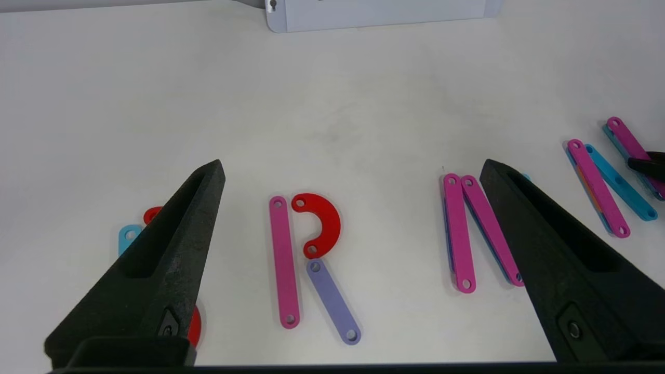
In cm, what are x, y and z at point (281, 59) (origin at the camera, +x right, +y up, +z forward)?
(-6.1, 16.1, 43.3)

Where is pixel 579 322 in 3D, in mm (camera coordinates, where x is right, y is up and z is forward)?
(57, -31, 76)

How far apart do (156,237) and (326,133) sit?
0.32 metres

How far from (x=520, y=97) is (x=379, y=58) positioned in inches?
7.94

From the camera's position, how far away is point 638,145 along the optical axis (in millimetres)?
436

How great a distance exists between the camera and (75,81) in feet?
1.26

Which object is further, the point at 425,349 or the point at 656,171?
the point at 656,171

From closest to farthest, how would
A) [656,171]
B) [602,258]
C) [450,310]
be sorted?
[602,258] < [450,310] < [656,171]

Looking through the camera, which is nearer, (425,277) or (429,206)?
(425,277)

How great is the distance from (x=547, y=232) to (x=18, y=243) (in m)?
0.41

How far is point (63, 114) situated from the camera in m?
0.37

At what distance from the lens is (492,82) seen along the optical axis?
0.46m

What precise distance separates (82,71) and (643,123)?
29.00 inches

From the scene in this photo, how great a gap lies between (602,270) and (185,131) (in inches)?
15.03

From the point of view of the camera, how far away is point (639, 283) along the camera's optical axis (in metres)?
0.07

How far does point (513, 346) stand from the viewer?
0.33 meters

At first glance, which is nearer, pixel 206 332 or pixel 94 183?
pixel 206 332

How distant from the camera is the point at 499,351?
32.5 cm

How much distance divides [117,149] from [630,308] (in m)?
0.41

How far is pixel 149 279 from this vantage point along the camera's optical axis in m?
0.07

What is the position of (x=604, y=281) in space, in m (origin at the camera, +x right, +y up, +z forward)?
(0.060, -0.021, 0.073)

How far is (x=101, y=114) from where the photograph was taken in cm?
37.1

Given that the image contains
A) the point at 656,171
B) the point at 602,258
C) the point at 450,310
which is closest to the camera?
the point at 602,258
